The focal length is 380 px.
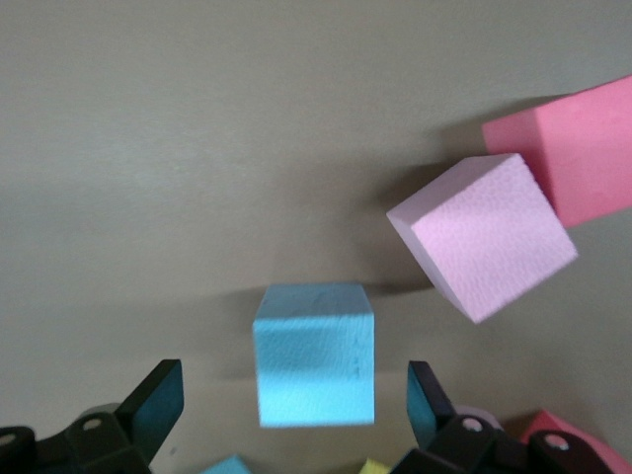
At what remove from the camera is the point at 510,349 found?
25.8cm

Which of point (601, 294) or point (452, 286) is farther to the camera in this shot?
point (601, 294)

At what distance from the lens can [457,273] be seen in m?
0.18

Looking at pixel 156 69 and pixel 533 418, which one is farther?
pixel 533 418

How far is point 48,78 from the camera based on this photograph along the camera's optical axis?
8.70 inches

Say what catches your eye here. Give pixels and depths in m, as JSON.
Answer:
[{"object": "red block", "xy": [579, 163], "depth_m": 0.178}, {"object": "pink block", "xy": [480, 234], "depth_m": 0.180}]

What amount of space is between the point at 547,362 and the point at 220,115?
269 mm

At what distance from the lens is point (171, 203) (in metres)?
0.24

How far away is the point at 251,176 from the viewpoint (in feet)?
0.77

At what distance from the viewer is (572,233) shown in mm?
244

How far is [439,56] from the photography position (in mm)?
224

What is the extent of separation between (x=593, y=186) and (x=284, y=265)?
0.559 ft

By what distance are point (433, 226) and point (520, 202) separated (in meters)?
0.04

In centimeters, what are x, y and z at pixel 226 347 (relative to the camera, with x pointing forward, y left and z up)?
(25.3, 6.1, -7.0)

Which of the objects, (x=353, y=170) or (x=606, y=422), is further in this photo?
(x=606, y=422)

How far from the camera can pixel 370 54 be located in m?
0.22

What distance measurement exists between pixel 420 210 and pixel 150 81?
171 mm

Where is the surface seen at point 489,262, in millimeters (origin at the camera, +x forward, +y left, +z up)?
(182, -81, -10)
